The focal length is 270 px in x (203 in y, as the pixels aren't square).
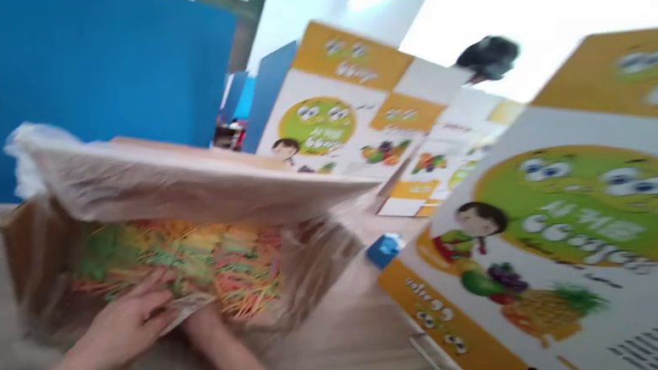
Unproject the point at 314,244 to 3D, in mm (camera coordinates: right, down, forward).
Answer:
(-23, 115, 396)

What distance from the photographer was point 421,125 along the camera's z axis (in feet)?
2.726

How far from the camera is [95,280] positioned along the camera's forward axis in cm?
33.1

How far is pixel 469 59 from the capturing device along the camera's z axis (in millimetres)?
1331

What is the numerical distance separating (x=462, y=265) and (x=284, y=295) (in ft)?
0.970

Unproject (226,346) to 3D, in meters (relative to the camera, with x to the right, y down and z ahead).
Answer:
(-0.118, 0.259, 0.288)

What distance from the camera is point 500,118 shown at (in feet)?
3.568

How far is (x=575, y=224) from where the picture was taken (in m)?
0.426

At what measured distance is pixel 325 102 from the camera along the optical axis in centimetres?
63.6

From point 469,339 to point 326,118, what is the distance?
605mm

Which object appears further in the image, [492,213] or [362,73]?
[362,73]

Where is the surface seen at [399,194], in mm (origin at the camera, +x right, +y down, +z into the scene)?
(242, 47, 1114)

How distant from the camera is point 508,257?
47.1 centimetres

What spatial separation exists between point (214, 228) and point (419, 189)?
85.6cm

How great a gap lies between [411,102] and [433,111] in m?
0.103

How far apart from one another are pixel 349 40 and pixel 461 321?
2.277 feet

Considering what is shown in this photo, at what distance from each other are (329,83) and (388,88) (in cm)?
15.2

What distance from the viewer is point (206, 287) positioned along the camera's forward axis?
0.341 m

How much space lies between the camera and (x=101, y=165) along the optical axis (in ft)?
0.583
